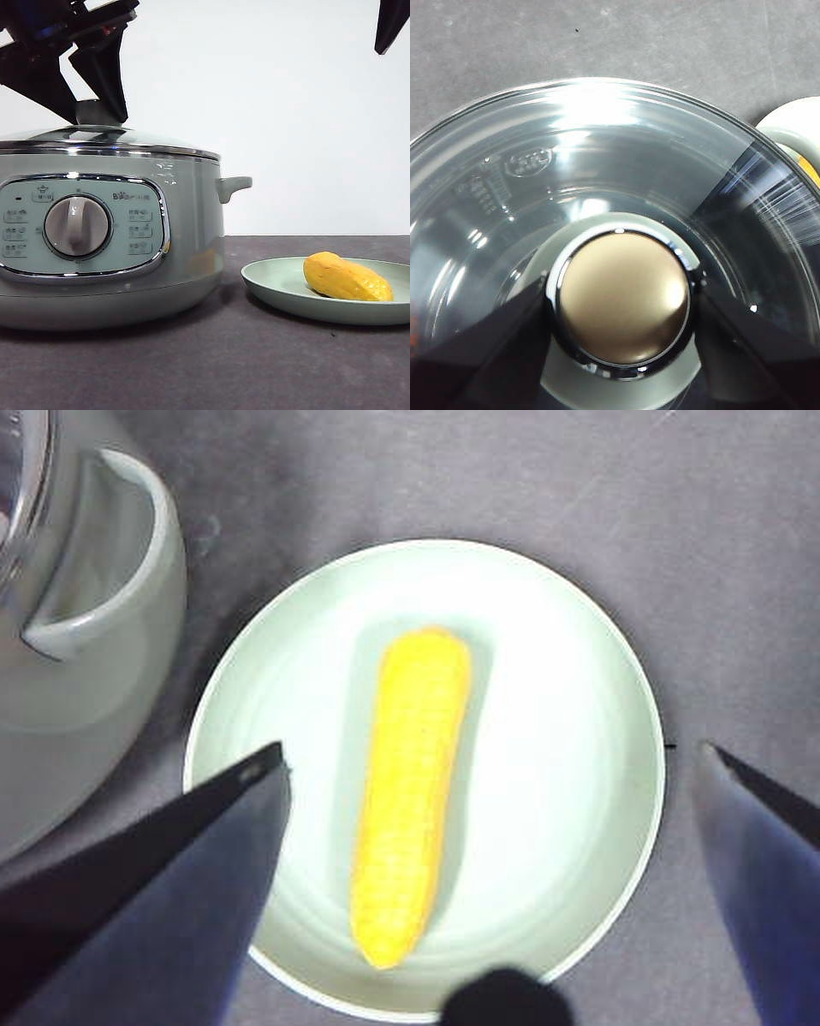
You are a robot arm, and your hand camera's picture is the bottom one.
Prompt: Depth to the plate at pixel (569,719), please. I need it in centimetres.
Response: ~36.3 centimetres

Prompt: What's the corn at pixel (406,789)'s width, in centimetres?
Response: ~3.5 centimetres

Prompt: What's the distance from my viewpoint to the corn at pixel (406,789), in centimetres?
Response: ~31.8 centimetres

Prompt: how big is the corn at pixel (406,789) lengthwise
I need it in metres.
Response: ~0.136 metres

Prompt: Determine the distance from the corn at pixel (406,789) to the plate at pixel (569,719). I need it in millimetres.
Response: ~85 millimetres

